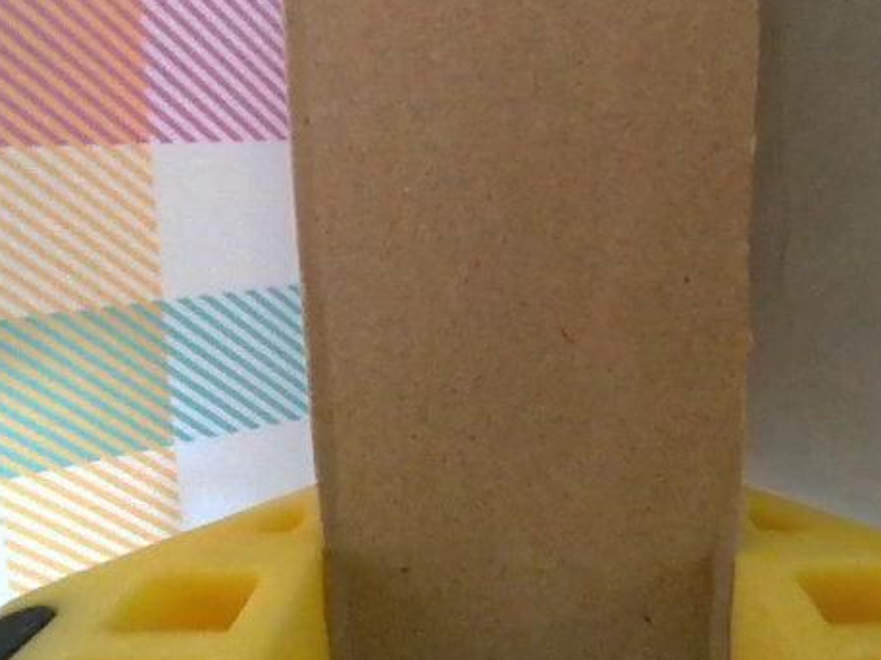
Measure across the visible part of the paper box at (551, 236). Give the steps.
Actual size ~ 4.0 cm
Opposite edges: (301, 236), (747, 236)
Size in the image = 747 - 301 = 446 px
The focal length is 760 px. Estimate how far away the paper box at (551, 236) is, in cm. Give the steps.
Distance = focal length * actual size / size in the image = 760 * 4.0 / 446 = 6.8 cm
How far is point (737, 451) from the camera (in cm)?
7.1
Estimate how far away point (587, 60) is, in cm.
6.5
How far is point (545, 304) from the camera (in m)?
0.069
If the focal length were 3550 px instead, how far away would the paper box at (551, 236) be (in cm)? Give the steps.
Distance = focal length * actual size / size in the image = 3550 * 4.0 / 446 = 31.8 cm
